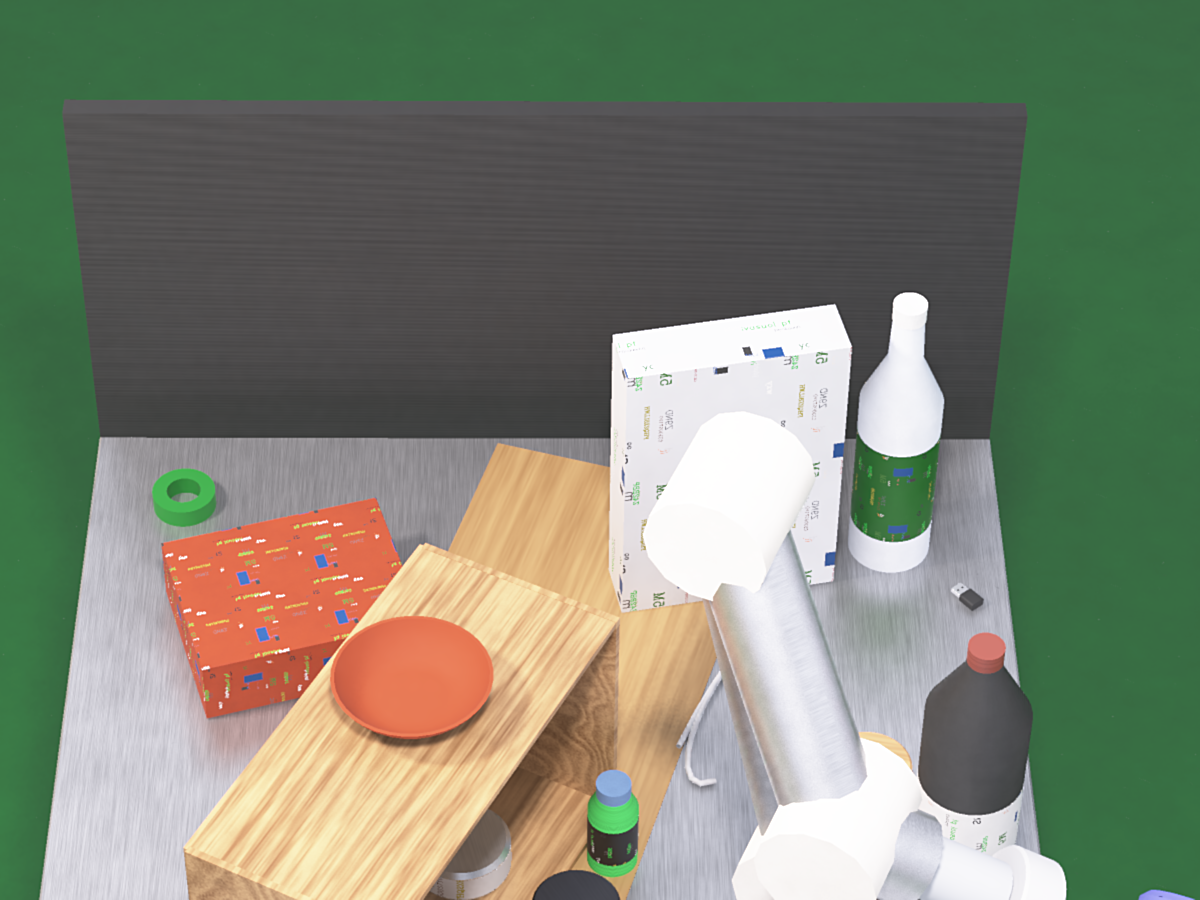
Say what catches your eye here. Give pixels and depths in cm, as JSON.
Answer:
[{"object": "bottle", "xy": [612, 825], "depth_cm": 307.5}, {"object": "box", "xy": [275, 599], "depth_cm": 326.3}]

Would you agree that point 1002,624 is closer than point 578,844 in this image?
No

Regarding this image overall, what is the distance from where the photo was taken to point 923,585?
337.7 centimetres

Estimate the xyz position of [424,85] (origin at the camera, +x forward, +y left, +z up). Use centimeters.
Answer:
(505.9, 24.4, 50.7)

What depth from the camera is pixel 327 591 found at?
10.732ft

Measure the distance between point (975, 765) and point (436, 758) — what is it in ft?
1.424

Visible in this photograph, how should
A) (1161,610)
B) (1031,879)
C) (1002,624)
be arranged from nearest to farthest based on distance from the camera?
1. (1031,879)
2. (1002,624)
3. (1161,610)

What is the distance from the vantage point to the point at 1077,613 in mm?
4345

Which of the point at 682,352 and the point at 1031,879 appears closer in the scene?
the point at 1031,879

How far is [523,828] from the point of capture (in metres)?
3.152

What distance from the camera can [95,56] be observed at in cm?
509.8

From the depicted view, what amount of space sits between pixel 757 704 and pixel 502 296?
864 mm

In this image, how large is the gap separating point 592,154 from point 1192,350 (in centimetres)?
154.6

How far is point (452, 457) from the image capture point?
11.460 feet

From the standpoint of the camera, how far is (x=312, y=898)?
279.9cm

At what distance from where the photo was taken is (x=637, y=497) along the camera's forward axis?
127.76 inches

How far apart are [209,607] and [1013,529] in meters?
1.466

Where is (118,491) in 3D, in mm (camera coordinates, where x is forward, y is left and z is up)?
(3455, 457, -39)
